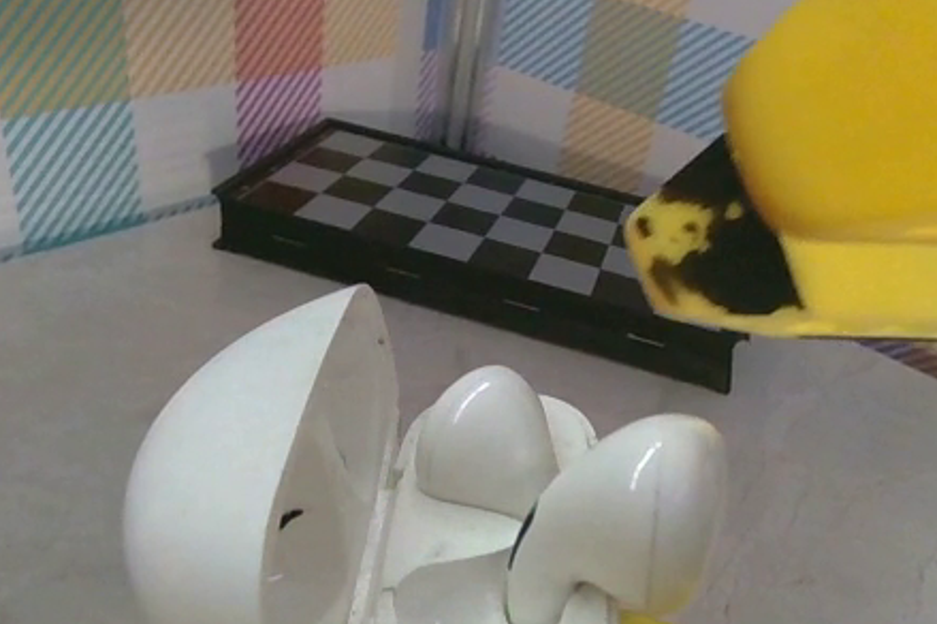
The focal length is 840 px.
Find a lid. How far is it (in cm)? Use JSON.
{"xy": [252, 518], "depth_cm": 5.4}
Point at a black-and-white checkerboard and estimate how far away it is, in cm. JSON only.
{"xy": [404, 197], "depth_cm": 59.5}
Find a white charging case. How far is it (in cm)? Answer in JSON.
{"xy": [295, 563], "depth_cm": 5.8}
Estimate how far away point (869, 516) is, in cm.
44.4
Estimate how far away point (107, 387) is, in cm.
43.5
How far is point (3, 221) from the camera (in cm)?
53.3
